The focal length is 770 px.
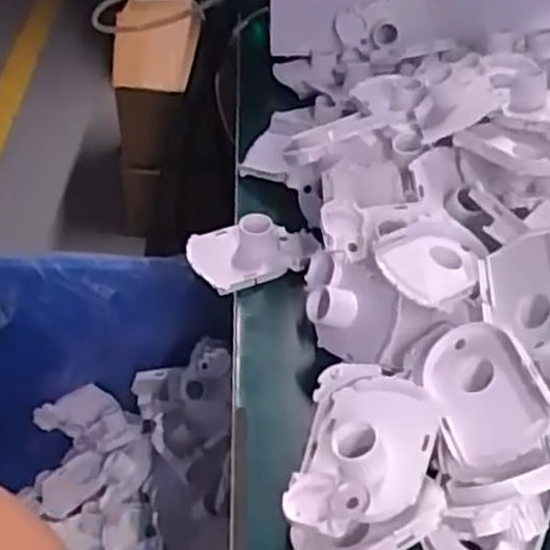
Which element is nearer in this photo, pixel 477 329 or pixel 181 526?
pixel 477 329

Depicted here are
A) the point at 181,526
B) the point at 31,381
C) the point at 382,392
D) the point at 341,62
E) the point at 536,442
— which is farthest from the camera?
the point at 31,381

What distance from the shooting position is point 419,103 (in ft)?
2.130

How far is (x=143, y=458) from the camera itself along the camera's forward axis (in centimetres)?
87.2

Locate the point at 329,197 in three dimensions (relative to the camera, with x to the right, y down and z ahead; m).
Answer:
(0.041, -0.059, 0.585)

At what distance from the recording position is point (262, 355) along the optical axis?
1.871 feet

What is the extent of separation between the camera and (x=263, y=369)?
55.9 cm

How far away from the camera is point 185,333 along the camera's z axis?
0.862 meters

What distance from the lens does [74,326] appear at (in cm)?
84.4

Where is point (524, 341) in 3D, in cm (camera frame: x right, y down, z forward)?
(15.3, 4.0, 47.9)

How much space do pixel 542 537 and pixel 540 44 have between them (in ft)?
1.723

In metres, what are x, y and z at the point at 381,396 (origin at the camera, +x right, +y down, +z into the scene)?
(0.064, 0.073, 0.470)

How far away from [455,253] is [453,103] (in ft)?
0.518

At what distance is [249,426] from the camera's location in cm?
51.7

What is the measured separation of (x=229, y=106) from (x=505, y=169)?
0.577m

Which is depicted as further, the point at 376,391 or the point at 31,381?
the point at 31,381

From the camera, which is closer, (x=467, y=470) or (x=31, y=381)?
(x=467, y=470)

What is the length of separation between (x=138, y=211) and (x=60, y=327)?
83.5 centimetres

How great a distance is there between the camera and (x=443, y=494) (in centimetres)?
43.4

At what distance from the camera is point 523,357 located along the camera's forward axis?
0.453 metres

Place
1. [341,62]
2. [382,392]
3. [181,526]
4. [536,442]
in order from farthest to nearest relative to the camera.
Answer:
[341,62] → [181,526] → [382,392] → [536,442]

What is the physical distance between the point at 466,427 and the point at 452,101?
0.301 metres

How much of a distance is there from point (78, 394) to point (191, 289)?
227 millimetres
